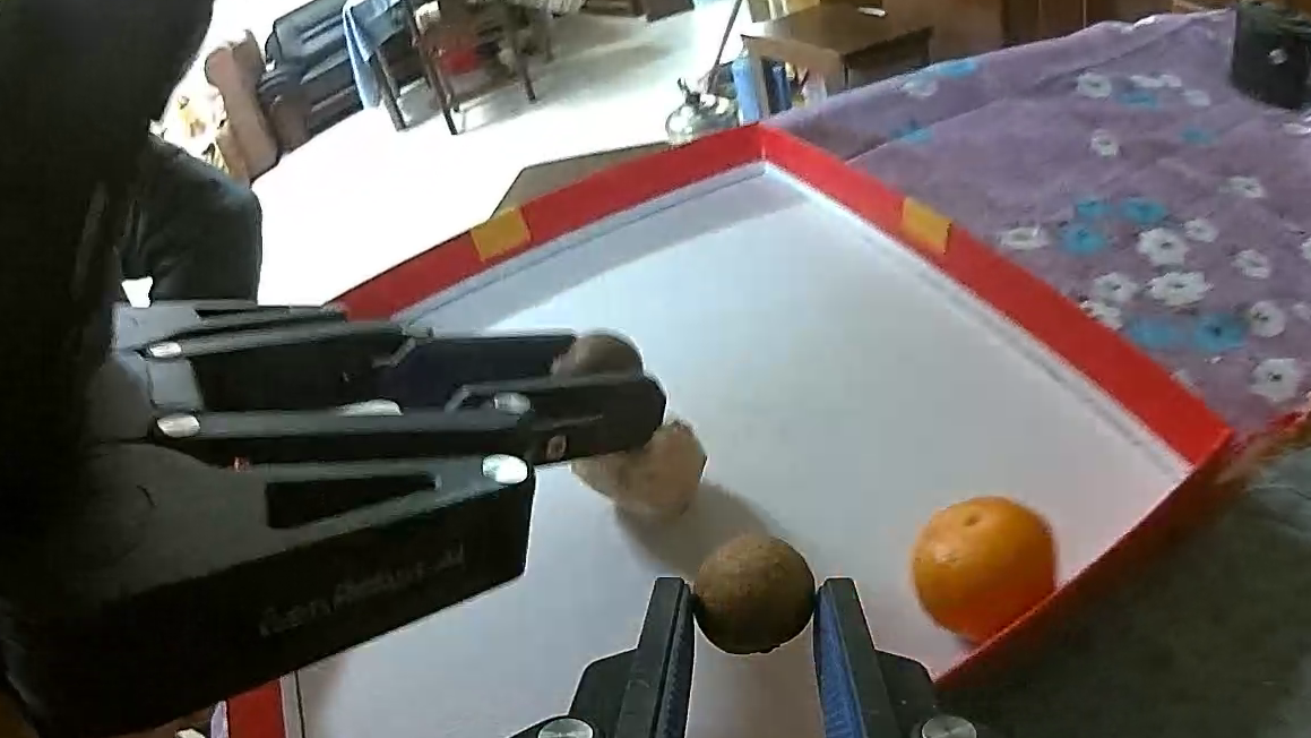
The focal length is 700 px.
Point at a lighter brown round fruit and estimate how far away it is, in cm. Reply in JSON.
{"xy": [753, 591], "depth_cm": 11.4}
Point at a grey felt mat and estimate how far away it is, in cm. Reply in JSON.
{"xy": [1301, 642], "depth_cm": 13.0}
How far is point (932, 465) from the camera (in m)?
0.189
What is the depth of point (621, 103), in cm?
238.5
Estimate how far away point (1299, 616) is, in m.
0.135
